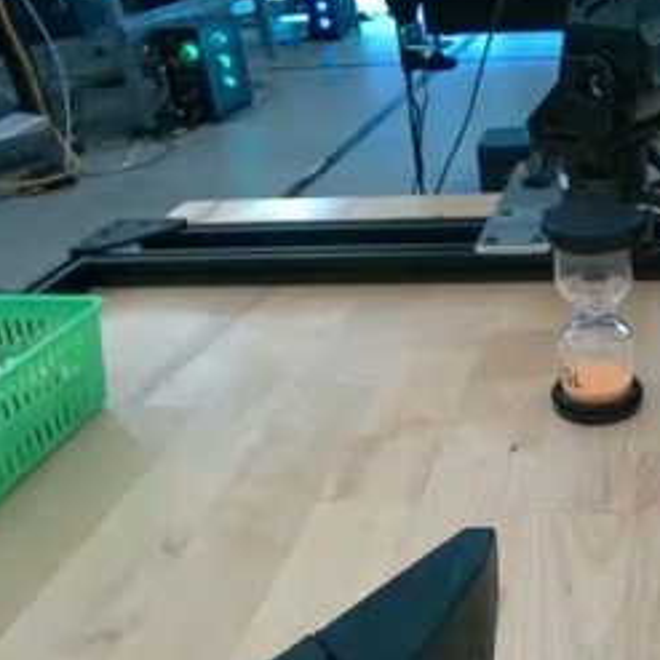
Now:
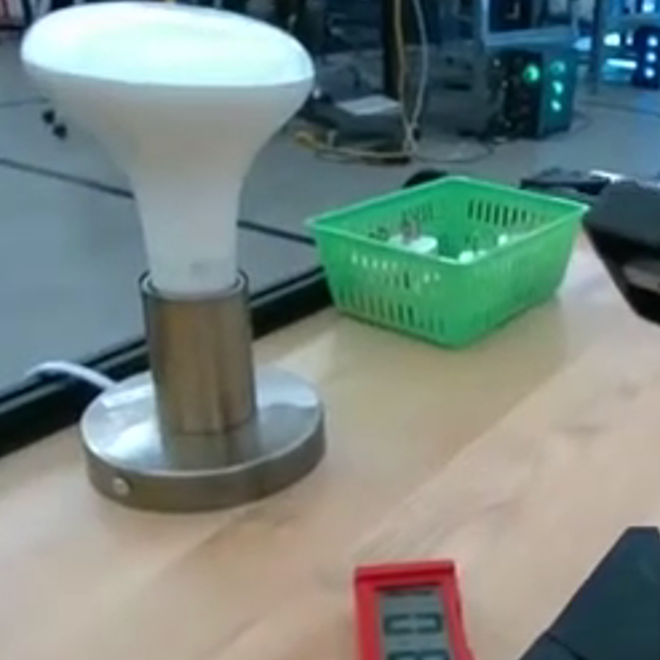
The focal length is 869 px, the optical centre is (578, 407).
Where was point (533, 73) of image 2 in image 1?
[191, 51]
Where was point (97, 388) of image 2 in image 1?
out of view
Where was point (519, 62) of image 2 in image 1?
[172, 42]
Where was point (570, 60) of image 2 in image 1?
[231, 27]
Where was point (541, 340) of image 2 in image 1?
[69, 496]
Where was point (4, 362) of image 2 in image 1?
out of view
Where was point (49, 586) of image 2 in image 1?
out of view
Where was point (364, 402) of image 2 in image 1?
out of view
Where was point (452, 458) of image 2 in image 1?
out of view
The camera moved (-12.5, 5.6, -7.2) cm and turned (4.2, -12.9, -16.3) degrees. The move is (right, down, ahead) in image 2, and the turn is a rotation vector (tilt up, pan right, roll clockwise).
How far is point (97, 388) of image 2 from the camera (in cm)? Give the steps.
In image 1: out of view, so can't triangulate
Estimated depth ≈ 38.6 cm
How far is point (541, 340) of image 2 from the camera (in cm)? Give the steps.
In image 1: (69, 496)
Lens distortion: small
With the camera's turn undone = (69, 496) rotated by (-4.2, 12.9, 16.3) degrees = (289, 441)
Parallax in x = 289 - 541 = -252 px
Pixels from centre = 289 - 578 = -289 px
Depth = (focal length · move right - pixels from centre · move ahead) / parallax = (869 · (-12.5) - (-289) · (-7.2)) / (-252) = (-10862.5 - 2080.8) / (-252) = -12943.3 / (-252) = 51.4 cm
